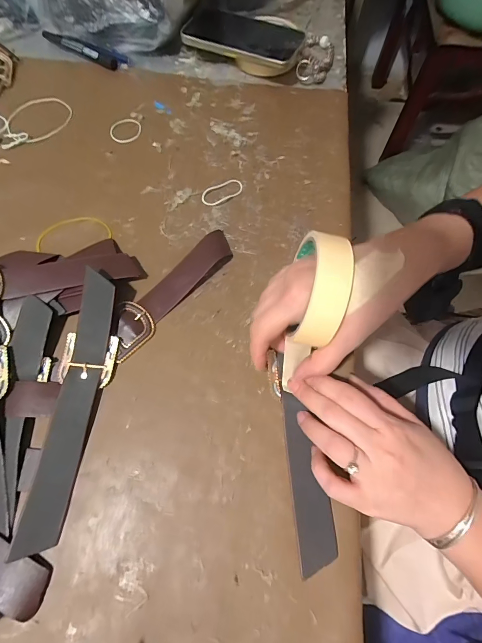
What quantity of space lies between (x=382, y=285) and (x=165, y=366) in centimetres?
19.4

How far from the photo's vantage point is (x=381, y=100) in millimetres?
1535

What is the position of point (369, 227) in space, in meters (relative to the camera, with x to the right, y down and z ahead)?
(0.529, -0.386, 1.321)

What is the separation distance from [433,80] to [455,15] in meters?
0.202

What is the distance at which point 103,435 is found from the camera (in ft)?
0.919

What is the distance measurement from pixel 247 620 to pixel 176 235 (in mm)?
339

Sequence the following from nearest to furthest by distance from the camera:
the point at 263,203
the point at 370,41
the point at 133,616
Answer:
1. the point at 133,616
2. the point at 263,203
3. the point at 370,41

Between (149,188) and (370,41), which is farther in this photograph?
(370,41)

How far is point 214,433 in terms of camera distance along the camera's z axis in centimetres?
27.9

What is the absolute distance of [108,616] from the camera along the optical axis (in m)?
0.235

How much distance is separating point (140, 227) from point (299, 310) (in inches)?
8.68

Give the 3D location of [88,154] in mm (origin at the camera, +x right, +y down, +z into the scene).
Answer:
(-184, -202, 397)

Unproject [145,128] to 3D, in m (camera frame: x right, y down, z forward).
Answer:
(-0.120, -0.245, 0.412)

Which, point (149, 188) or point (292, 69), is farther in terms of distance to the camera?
point (292, 69)

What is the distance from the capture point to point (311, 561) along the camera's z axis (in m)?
0.242

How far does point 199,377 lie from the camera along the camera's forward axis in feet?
0.968

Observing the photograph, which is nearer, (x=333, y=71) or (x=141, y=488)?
(x=141, y=488)

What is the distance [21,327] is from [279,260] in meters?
0.256

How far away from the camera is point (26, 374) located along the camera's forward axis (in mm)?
293

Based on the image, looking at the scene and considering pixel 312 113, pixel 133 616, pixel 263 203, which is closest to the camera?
pixel 133 616

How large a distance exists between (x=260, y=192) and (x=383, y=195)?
106.0cm

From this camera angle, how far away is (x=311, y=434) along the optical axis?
25.1 cm

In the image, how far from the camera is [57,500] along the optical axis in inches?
10.38
